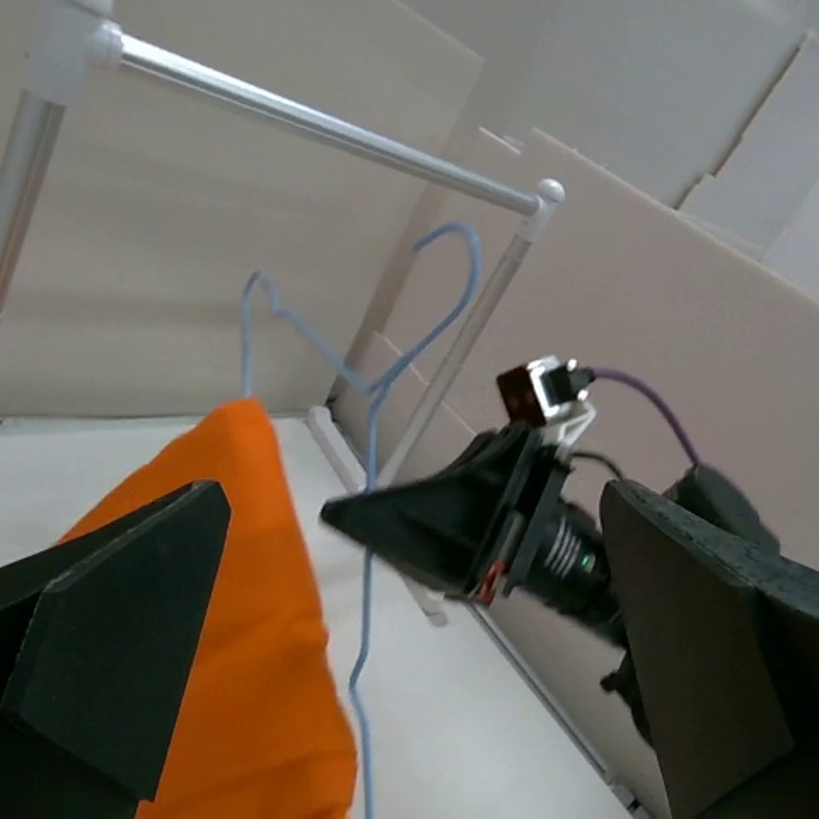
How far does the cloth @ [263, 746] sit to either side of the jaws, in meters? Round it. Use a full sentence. In the left-right direction, the cloth @ [263, 746] is displaced from the claw by 0.08 m left.
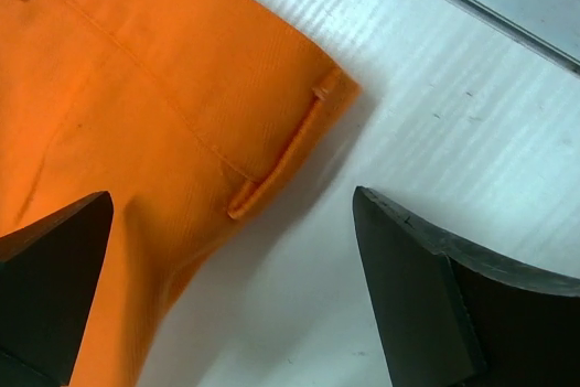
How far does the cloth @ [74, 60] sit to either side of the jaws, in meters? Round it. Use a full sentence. In the left-right direction, the cloth @ [74, 60] is displaced from the claw by 0.07 m left.
